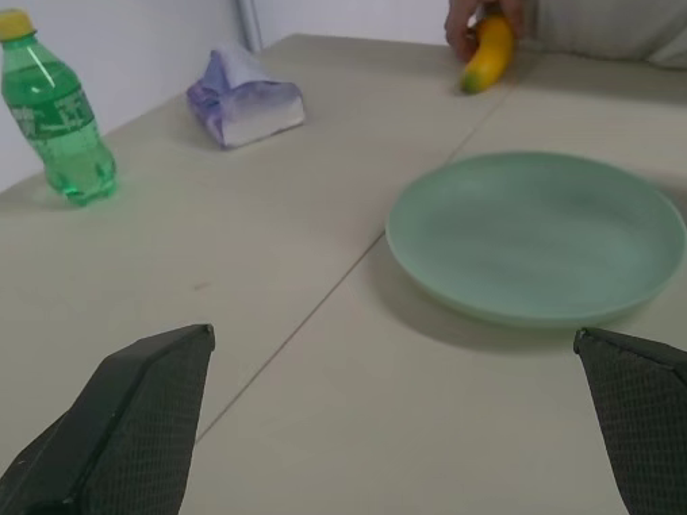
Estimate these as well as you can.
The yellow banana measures 0.05 m across.
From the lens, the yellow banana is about 0.61 m away.
